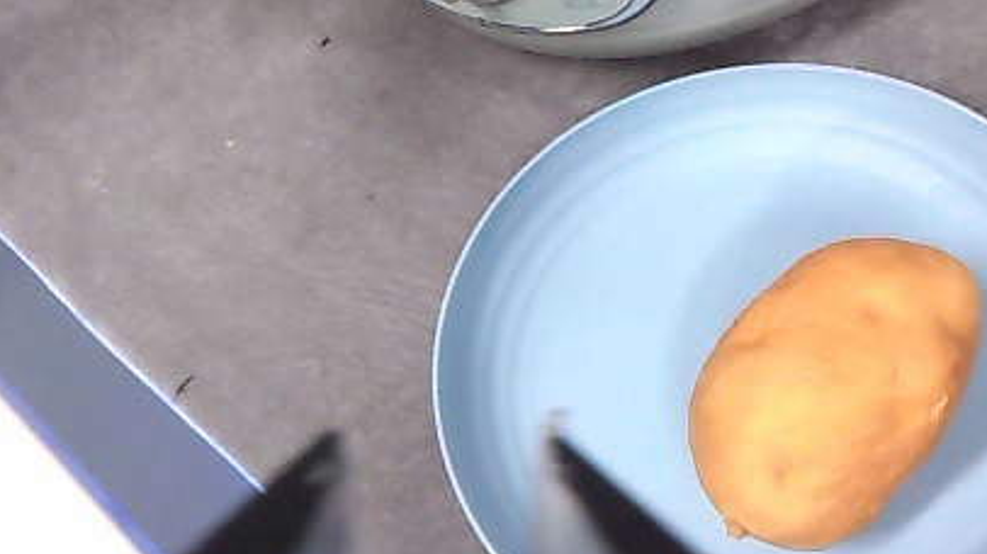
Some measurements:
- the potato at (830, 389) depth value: 0.278 m.
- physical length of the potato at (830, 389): 0.093 m.
